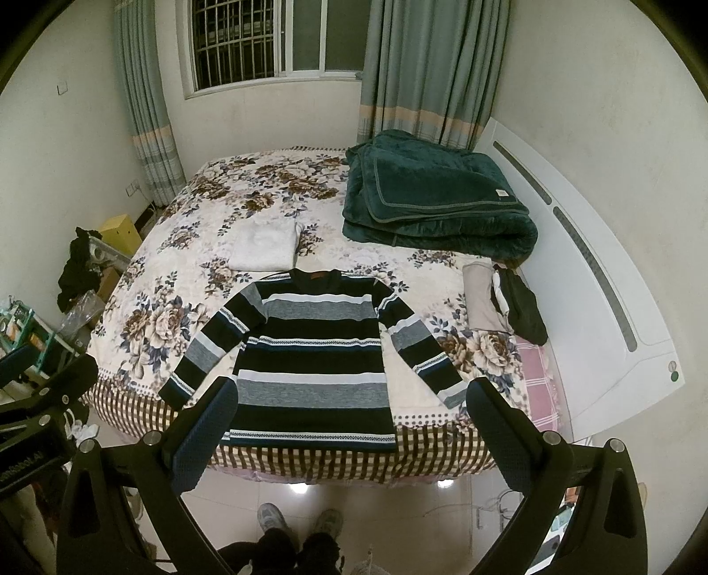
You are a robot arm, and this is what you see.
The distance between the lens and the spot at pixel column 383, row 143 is 1.186 meters.
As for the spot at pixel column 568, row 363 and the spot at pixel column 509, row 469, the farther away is the spot at pixel column 568, row 363.
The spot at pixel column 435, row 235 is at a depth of 1.023 meters.
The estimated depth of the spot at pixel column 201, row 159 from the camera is 1.792 meters.
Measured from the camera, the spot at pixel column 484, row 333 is 0.865 meters away.
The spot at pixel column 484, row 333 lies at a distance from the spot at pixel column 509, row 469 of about 0.885 meters.
